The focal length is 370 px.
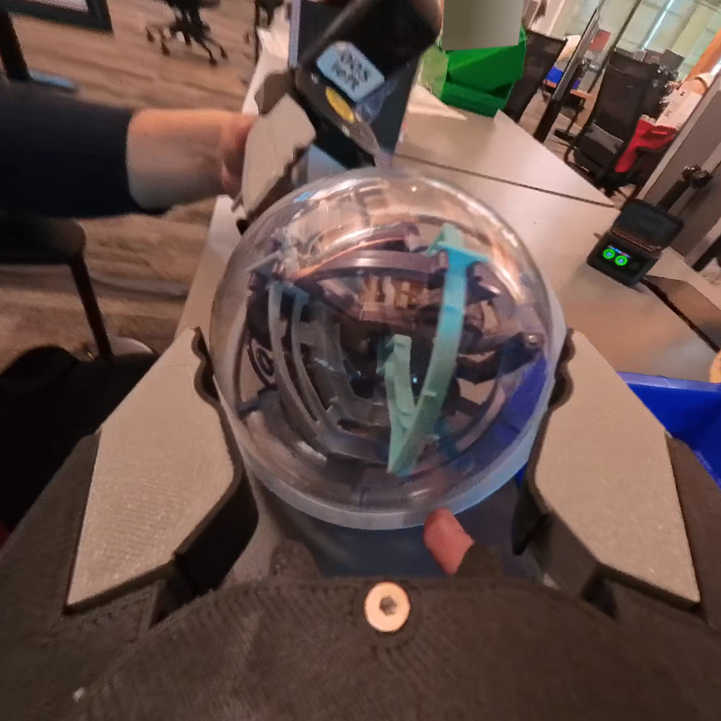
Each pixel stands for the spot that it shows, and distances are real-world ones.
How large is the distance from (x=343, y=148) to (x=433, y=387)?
0.215 meters

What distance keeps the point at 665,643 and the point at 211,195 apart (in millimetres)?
378

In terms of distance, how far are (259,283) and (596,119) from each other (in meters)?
3.285

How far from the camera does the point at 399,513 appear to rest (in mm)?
131

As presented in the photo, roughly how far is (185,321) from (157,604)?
24.9 centimetres

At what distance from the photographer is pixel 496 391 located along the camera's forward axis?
12.4 centimetres

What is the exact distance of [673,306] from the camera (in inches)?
19.20

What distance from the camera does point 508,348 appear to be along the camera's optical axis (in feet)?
0.404

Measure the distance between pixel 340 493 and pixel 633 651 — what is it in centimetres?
9.7

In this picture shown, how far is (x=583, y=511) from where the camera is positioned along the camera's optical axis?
0.064m

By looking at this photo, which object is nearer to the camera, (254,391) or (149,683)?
(149,683)

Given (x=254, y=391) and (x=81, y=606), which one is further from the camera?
(x=254, y=391)

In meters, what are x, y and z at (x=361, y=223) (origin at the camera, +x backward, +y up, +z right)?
(-0.131, 0.049, 0.001)

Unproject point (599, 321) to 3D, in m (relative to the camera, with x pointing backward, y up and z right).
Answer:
(-0.412, 0.046, 0.278)

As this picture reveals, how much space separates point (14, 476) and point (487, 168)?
2.686 ft

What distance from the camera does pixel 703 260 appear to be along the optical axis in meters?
0.682

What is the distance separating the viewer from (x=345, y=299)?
124 mm

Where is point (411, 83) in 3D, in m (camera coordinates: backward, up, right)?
(-0.499, 0.385, 0.072)

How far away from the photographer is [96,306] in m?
0.926

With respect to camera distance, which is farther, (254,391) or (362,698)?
(254,391)

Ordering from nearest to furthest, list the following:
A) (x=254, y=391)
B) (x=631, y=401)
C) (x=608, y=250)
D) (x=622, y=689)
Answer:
(x=622, y=689)
(x=631, y=401)
(x=254, y=391)
(x=608, y=250)

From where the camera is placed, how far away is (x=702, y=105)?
2.277 ft

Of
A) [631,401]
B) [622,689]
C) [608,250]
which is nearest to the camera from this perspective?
[622,689]
